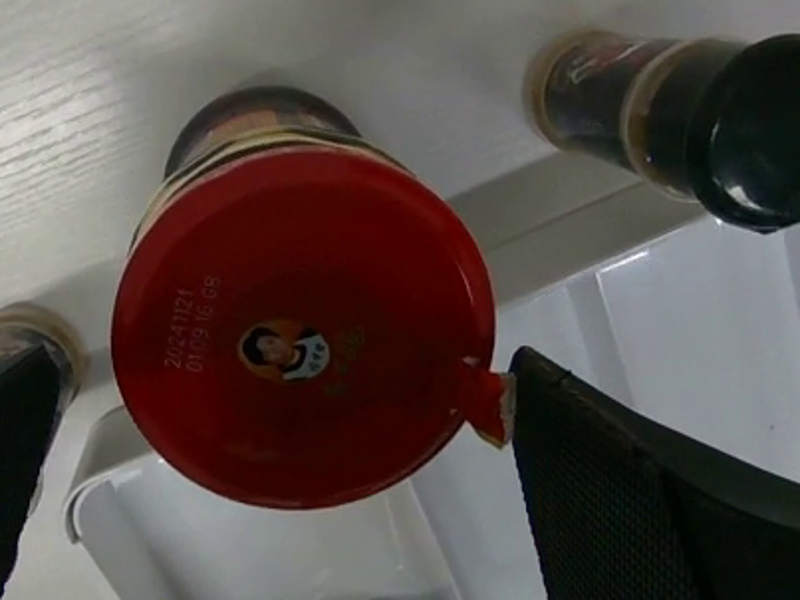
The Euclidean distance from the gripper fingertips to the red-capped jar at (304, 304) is 2.4 cm.
